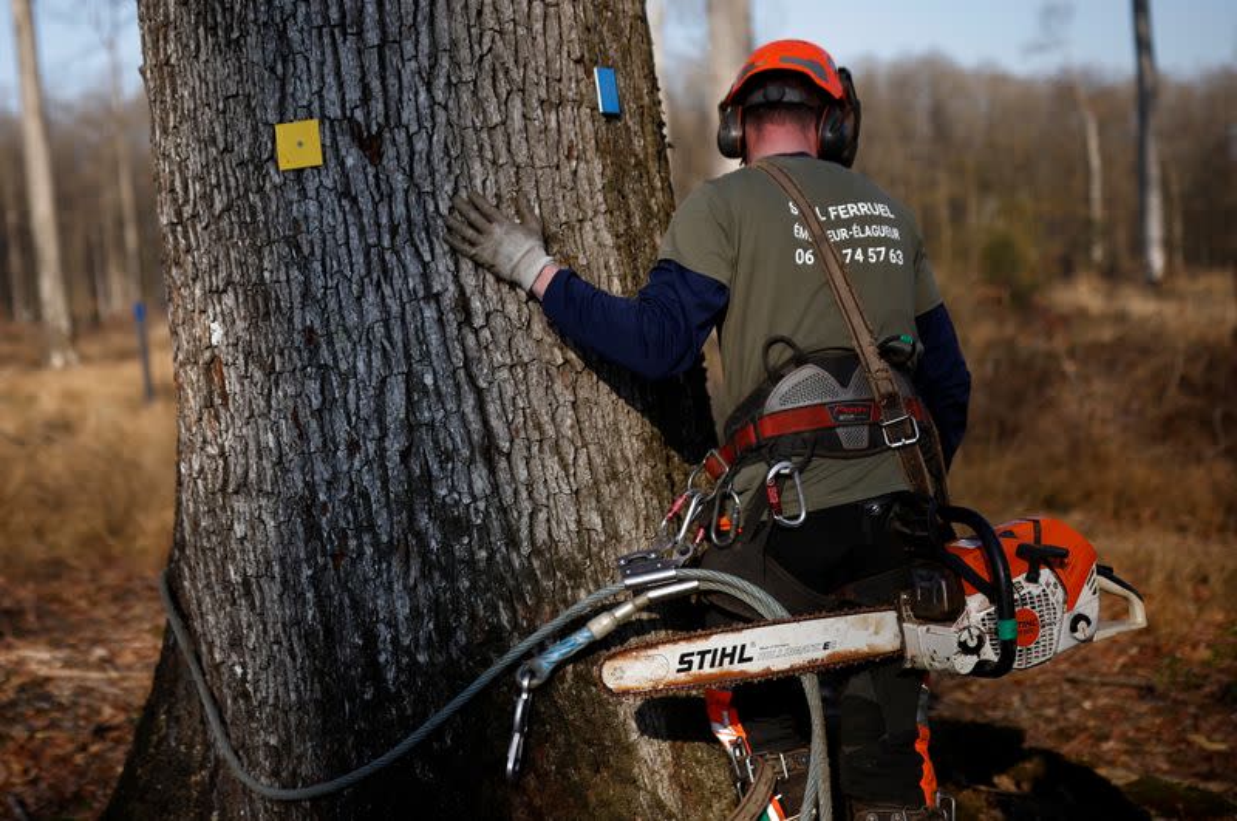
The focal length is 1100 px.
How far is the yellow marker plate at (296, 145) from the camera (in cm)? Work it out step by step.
Edge pixels: (297, 120), (297, 170)
Actual span ≈ 11.5 cm
Span in the image = 170 - 120 = 50 px
Distance from the camera = focal length * actual span / span in the image = 1100 * 11.5 / 50 = 253.0 cm
